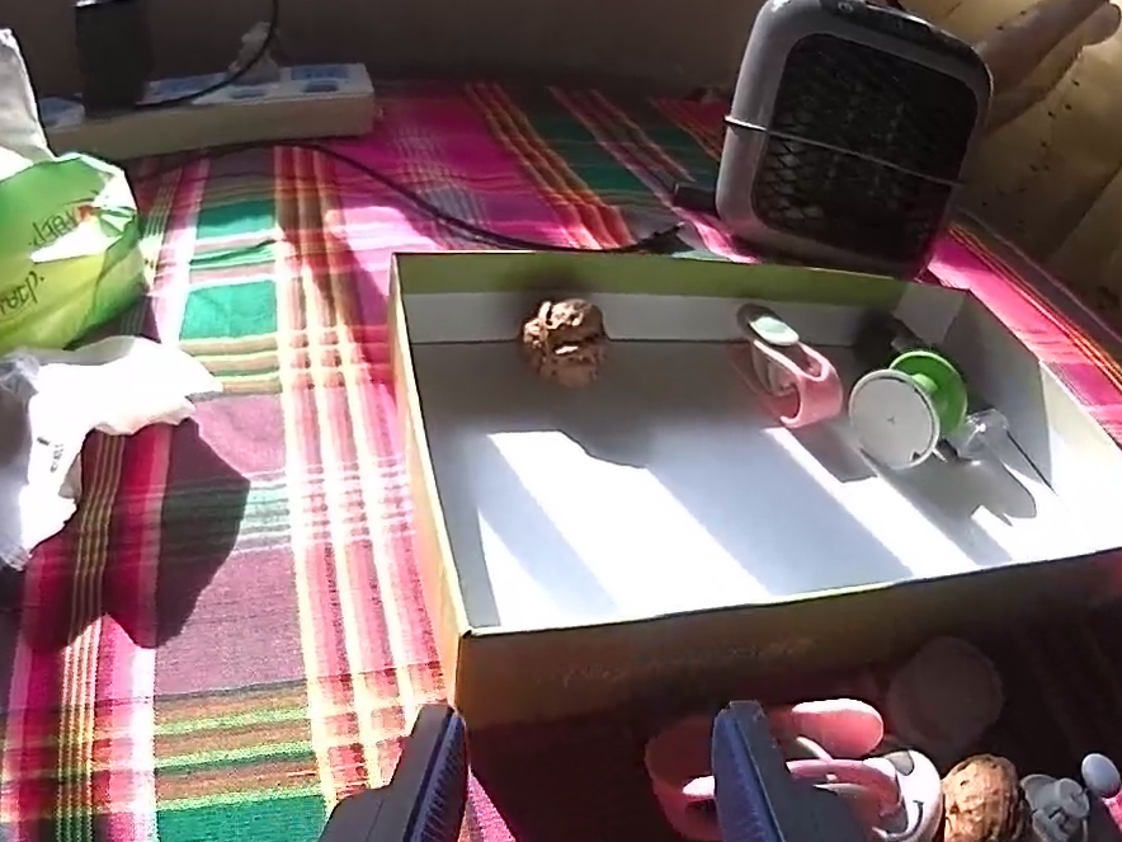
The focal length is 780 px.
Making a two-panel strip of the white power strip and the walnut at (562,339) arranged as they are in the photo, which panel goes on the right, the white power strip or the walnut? The walnut
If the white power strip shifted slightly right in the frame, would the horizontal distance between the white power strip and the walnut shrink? Yes
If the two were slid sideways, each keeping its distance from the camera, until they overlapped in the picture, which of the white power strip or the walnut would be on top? The walnut
